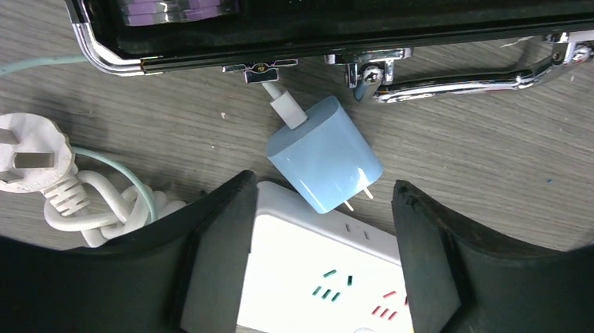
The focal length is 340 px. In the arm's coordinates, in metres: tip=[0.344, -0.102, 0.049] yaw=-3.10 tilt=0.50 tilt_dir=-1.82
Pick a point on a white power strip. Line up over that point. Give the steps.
White power strip: pixel (325, 288)
Where the gripper would land: (320, 175)
Offset right in the image ≈ 0.002 m
Offset up in the image ≈ -0.069 m
Image right, in the arm's axes = (cos(yaw), sin(yaw)) = (cos(-3.10), sin(-3.10)) = (-0.999, -0.042)
Image up, in the arm's axes = (-sin(yaw), cos(yaw)) = (0.042, -0.999)
Move = offset right × image right + offset up × image up = 0.002 × (-0.999, -0.042) + (-0.069) × (0.042, -0.999) = (-0.005, 0.069) m
New position = tip + move = (0.344, -0.102) + (-0.005, 0.069) = (0.339, -0.033) m
Length of the move = √((-0.005)² + 0.069²) = 0.069 m
Lined up to begin with (within 0.02 m)? 0.069 ≥ 0.02, so no
